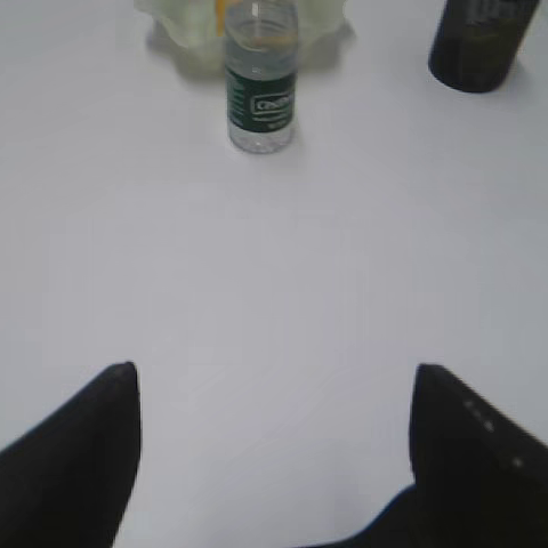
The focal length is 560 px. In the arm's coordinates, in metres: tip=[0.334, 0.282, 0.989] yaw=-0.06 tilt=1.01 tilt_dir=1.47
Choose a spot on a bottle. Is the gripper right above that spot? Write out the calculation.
Bottle: at (263, 27)
Spot straight below the gripper: below the picture
Gap right in the picture ≈ 0.002 m
Gap up in the picture ≈ 0.327 m
Picture right, in the arm's axes = (cos(yaw), sin(yaw)) = (cos(-0.06), sin(-0.06)) = (0.998, -0.060)
Picture up, in the arm's axes = (-sin(yaw), cos(yaw)) = (0.060, 0.998)
Move = gap right × picture right + gap up × picture up = 0.002 × (0.998, -0.060) + 0.327 × (0.060, 0.998) = (0.022, 0.326) m
Goal = tip + move = (0.334, 0.282) + (0.022, 0.326) = (0.356, 0.608) m
Distance to move = √(0.022² + 0.326²) = 0.327 m
Lined up (within 0.02 m)? 0.327 ≥ 0.02, so no
